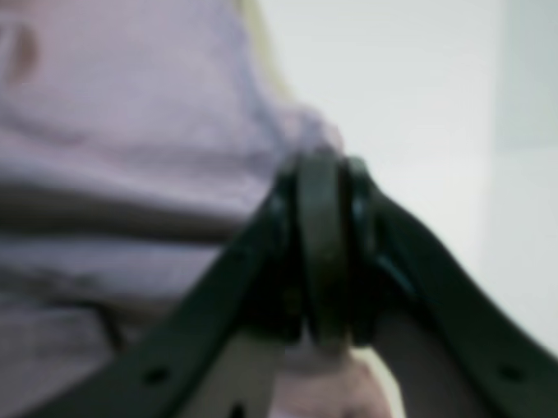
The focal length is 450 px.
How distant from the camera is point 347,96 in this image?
0.730ft

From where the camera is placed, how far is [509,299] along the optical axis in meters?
0.198

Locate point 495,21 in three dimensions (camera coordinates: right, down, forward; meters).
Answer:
(0.121, -0.104, 0.239)

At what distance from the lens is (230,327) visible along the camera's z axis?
0.225ft

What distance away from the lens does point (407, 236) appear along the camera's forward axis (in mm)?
86

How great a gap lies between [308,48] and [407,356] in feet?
0.602

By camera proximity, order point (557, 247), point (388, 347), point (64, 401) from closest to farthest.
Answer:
point (64, 401) < point (388, 347) < point (557, 247)

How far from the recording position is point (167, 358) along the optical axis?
6.3 centimetres

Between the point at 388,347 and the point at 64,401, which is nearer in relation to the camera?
the point at 64,401

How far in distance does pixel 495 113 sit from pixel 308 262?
0.592ft

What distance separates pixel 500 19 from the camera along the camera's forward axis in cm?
24.0

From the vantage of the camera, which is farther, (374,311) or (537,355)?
(374,311)

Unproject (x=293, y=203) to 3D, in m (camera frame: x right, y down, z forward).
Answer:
(0.004, -0.001, 0.098)

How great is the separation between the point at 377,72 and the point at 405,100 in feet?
0.066

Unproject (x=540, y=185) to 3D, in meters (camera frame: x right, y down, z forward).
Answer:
(0.133, -0.012, 0.214)

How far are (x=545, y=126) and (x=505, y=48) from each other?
49 millimetres

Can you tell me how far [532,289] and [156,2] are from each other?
0.213 meters

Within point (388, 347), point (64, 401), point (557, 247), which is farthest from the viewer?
point (557, 247)

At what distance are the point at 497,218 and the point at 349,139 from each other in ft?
0.269

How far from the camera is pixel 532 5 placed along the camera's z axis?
0.244m

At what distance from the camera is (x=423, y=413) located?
75 millimetres

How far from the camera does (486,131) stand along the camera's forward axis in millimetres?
221

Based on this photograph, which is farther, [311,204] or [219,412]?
[311,204]
